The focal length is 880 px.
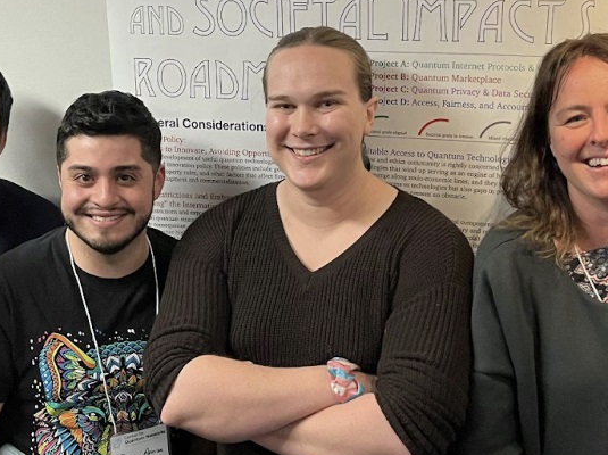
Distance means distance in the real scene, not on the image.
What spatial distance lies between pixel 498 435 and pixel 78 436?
829 mm

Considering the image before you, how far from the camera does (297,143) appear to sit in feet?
5.30

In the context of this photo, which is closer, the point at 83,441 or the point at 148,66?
the point at 83,441

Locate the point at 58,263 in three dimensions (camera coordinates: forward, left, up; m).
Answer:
(1.78, 0.50, -0.07)

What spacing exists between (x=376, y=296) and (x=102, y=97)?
0.68m

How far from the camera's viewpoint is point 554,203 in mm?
1593

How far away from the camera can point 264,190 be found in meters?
1.77

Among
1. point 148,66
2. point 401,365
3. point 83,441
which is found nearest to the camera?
point 401,365

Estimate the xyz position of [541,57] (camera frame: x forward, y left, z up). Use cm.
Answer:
(180, -48, 34)

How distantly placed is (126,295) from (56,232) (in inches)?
8.3

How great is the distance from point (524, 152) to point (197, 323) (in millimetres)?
680

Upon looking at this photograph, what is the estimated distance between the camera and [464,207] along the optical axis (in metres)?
1.94

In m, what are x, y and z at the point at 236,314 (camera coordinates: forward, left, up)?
(1.64, 0.13, -0.16)

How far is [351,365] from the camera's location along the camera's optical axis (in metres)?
1.56

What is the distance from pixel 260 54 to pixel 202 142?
0.25 m

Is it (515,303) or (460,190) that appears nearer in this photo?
(515,303)

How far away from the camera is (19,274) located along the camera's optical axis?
5.80ft

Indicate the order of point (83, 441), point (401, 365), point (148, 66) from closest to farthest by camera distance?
point (401, 365) → point (83, 441) → point (148, 66)

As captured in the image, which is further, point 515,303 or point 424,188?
point 424,188

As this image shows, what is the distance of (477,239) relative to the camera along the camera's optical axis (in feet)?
6.40

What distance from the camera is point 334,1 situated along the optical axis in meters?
1.91

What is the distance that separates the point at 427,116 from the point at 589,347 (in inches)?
25.3

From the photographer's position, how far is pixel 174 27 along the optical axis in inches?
80.8
